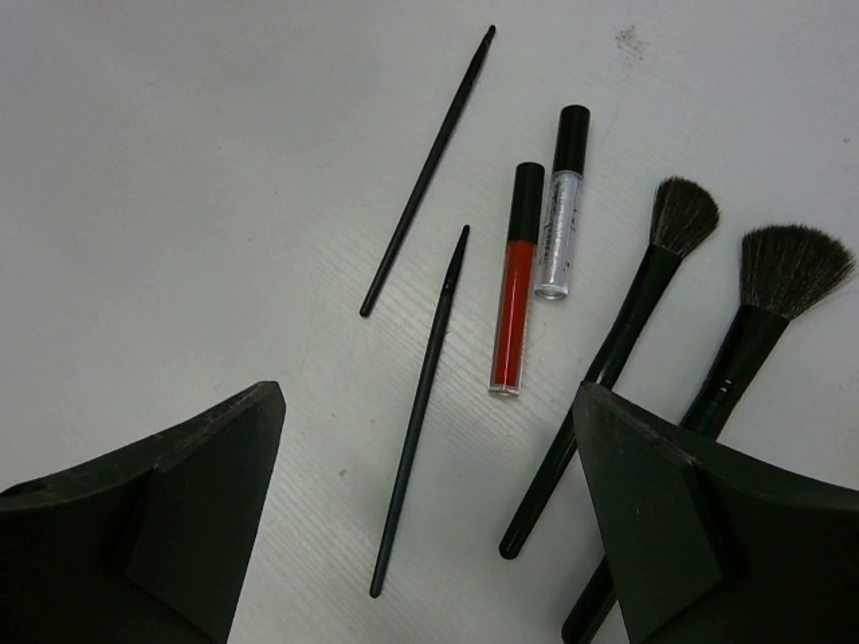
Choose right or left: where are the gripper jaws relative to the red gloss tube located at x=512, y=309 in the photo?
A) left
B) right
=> A) left
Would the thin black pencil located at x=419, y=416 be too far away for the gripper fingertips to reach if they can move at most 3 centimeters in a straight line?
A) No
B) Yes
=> B) Yes
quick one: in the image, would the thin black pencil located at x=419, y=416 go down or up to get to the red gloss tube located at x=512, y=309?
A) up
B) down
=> A) up
